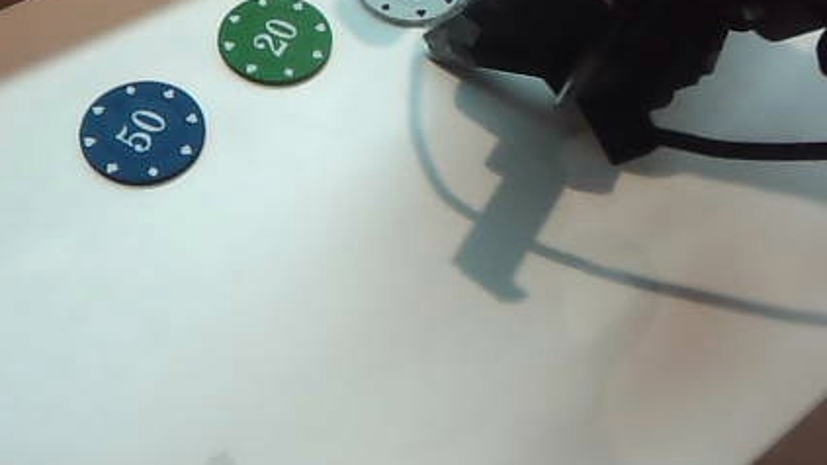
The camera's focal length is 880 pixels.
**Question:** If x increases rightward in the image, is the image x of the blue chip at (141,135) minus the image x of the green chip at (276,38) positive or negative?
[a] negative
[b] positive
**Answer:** a

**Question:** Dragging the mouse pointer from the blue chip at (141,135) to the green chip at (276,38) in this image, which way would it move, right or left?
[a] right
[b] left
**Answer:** a

